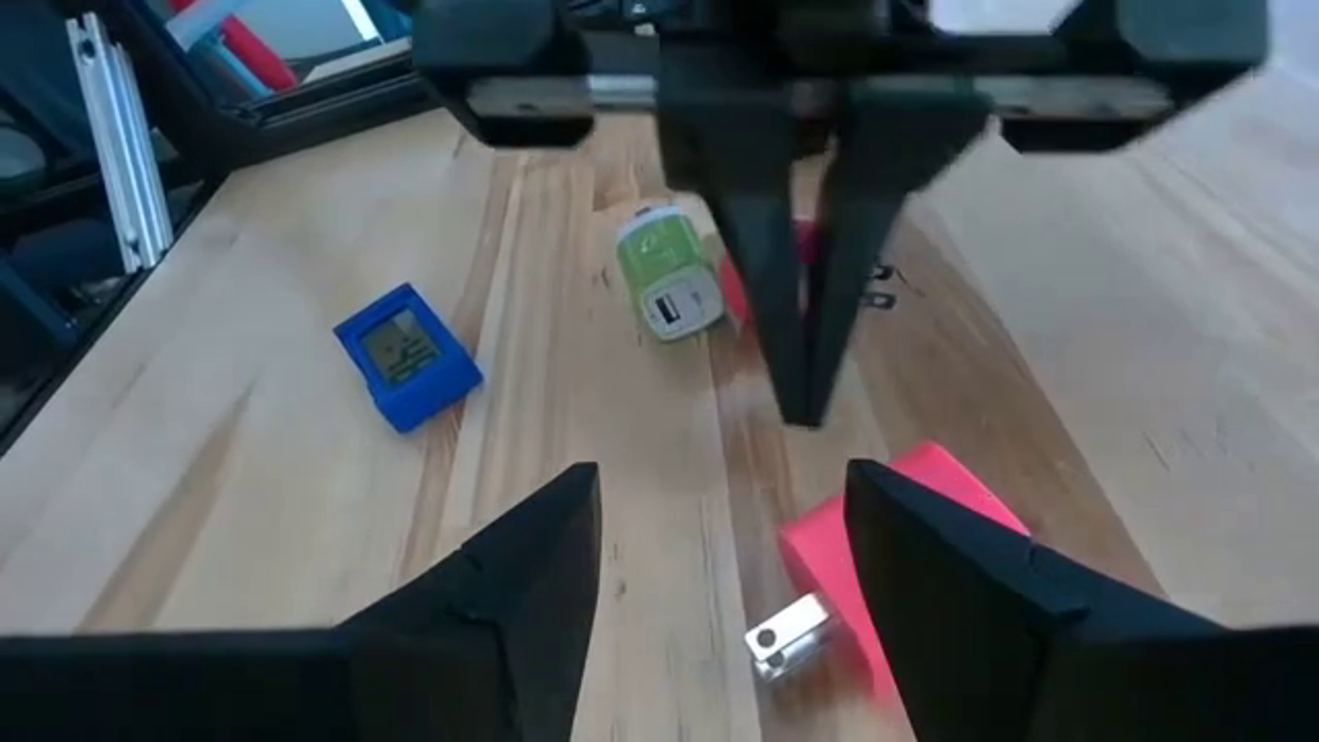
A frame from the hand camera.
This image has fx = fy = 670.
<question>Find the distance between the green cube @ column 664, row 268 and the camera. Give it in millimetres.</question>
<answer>Close to 208 mm.</answer>
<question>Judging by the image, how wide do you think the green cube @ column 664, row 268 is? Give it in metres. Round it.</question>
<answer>I'd put it at 0.03 m.</answer>
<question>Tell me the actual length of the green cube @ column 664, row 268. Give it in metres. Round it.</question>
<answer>Looks like 0.04 m.</answer>
